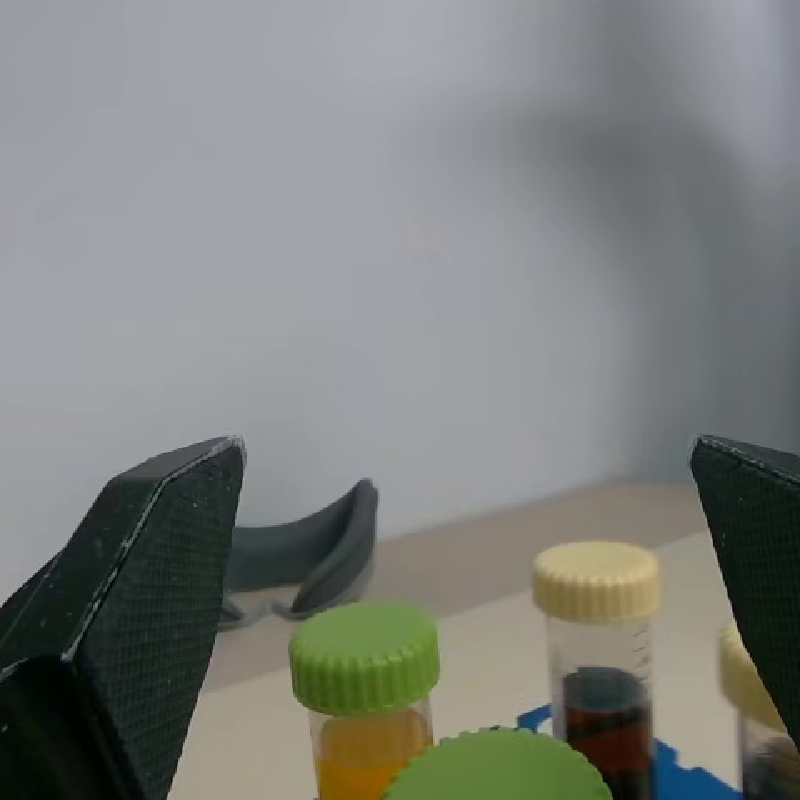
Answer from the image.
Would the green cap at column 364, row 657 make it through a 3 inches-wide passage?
yep
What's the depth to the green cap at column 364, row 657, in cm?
I'd say 15 centimetres.
